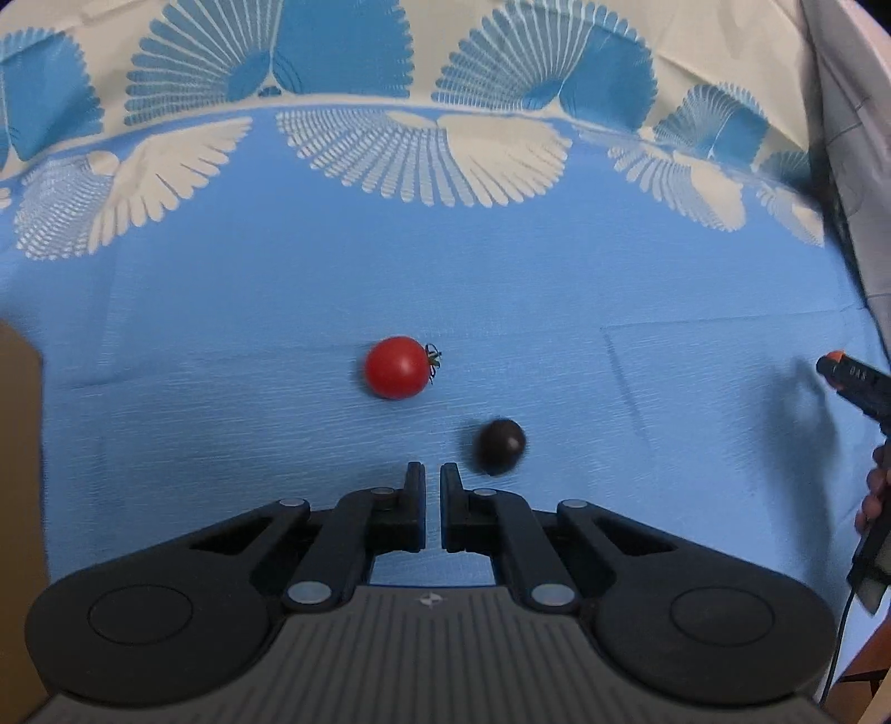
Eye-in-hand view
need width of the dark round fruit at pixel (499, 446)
Approx. 2.3 cm.

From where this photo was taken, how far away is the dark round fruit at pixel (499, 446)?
Approx. 18.9 cm.

